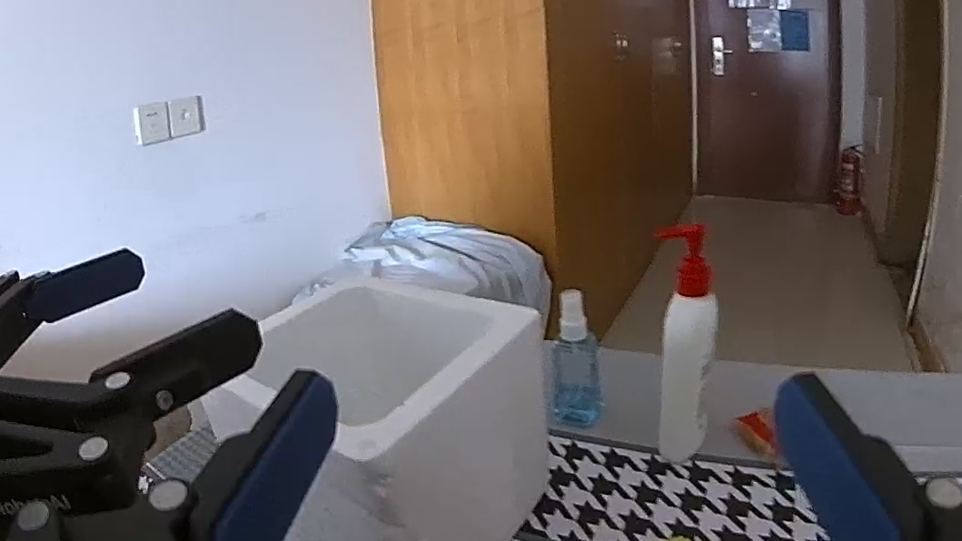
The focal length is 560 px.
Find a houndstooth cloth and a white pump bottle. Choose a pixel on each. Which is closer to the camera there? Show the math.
Houndstooth cloth: pixel (745, 519), depth ≈ 35.7 cm
White pump bottle: pixel (686, 374), depth ≈ 40.6 cm
Compare the depths: 35.7 < 40.6
Answer: houndstooth cloth
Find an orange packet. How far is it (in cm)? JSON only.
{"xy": [758, 428], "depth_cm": 43.2}
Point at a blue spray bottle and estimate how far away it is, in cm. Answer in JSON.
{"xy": [577, 374], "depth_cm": 48.2}
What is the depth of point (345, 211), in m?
1.600
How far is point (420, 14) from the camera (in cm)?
155.2
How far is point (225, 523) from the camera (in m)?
0.062
